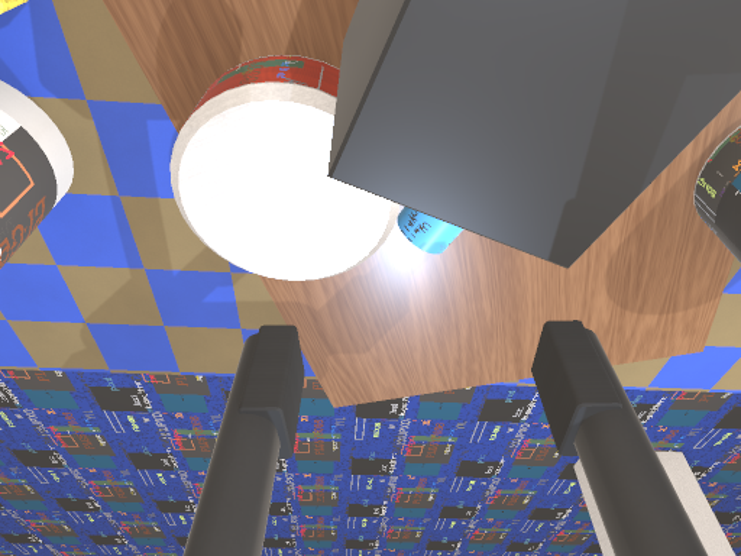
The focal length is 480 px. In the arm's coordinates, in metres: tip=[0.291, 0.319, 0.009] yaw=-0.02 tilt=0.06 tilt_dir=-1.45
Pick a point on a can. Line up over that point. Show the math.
Can: pixel (274, 174)
Where the gripper would land: (399, 164)
Error right in the image ≈ -0.046 m
Error up in the image ≈ 0.017 m, after correcting for the viewing angle (in raw pixels, the point is below the landing spot)
Image right, in the arm's axes = (cos(yaw), sin(yaw)) = (cos(-0.02), sin(-0.02)) = (1.000, -0.020)
Image up, in the arm's axes = (-sin(yaw), cos(yaw)) = (0.020, 1.000)
Move = error right × image right + error up × image up = -0.046 × (1.000, -0.020) + 0.017 × (0.020, 1.000) = (-0.046, 0.018) m
Goal = tip + move = (0.291, 0.319) + (-0.046, 0.018) = (0.245, 0.337) m
Distance to move = √((-0.046)² + 0.018²) = 0.049 m
Lined up before moving (within 0.02 m)? 0.049 ≥ 0.02, so no
